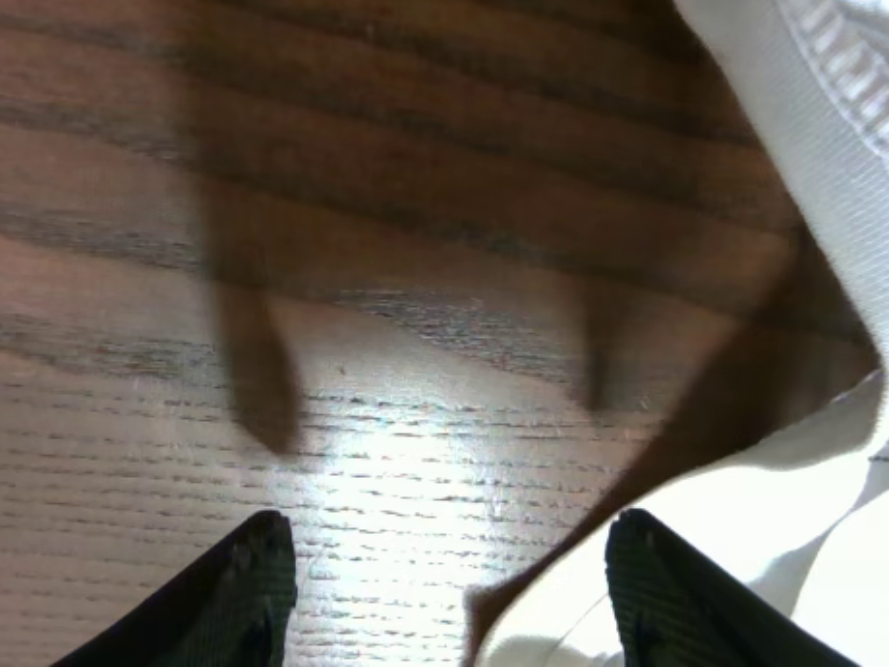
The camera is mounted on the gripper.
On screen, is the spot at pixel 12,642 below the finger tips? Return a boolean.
True
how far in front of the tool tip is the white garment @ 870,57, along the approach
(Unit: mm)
19
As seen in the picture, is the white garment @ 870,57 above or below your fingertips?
Above
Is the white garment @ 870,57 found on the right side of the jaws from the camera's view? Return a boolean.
True
